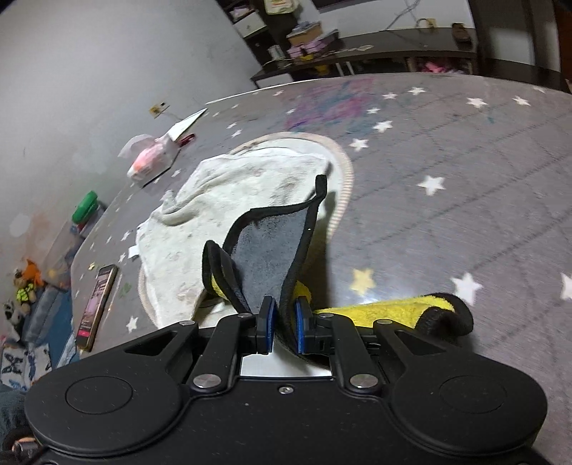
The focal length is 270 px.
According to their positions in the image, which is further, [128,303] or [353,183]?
[128,303]

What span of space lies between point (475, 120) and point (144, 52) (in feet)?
7.475

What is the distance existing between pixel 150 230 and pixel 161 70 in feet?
6.511

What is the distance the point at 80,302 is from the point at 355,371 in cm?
59.5

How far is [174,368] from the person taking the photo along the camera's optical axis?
6.0 centimetres

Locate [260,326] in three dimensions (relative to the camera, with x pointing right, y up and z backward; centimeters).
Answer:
(-0.9, -3.1, -9.1)

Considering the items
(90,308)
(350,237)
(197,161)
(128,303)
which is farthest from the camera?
(197,161)

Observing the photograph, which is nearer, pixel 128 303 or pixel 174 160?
pixel 128 303

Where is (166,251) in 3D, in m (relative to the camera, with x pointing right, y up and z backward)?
(-0.169, -0.020, -0.351)

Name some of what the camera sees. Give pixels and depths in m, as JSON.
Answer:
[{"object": "round mat", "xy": [345, 179], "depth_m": 0.261}]

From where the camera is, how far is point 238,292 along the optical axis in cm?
16.1

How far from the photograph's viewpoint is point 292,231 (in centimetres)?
17.4

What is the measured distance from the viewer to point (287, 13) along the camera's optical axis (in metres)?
1.786

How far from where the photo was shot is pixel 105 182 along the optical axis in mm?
1662

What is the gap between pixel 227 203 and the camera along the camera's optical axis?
33.8cm

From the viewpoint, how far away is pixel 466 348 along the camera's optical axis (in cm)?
12.6

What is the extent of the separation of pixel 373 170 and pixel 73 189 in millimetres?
2099

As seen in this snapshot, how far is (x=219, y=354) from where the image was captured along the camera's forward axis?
6.4 cm
